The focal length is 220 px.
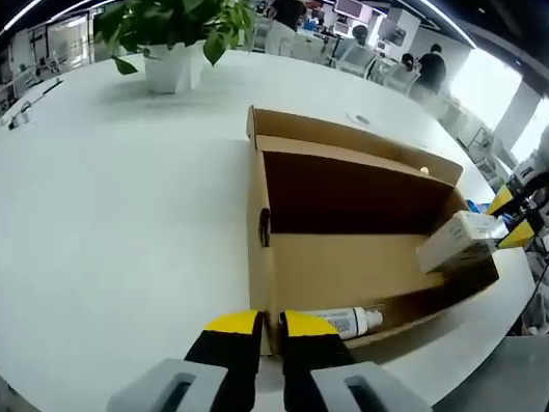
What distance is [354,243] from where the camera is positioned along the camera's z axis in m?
0.25

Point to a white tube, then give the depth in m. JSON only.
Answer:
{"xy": [345, 321], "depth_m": 0.160}

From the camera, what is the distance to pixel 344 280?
0.21 m

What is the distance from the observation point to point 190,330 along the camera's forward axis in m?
0.16

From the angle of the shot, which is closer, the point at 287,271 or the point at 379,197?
the point at 287,271

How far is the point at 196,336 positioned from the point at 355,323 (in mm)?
137

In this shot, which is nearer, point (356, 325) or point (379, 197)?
point (356, 325)

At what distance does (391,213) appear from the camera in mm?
261

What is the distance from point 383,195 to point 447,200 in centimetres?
13.9

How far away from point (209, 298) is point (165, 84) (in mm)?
457

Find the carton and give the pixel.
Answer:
[459,241]

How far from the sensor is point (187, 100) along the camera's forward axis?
1.322ft

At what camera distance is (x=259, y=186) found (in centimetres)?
15.0

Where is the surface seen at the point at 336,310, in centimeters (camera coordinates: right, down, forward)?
(5.4, 9.0, 16.8)

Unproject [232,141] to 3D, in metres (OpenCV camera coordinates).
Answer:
(-0.065, -0.102, 0.332)

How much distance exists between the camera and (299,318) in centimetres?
9.6

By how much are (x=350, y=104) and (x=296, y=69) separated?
29.7 cm

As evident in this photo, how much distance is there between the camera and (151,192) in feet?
0.78
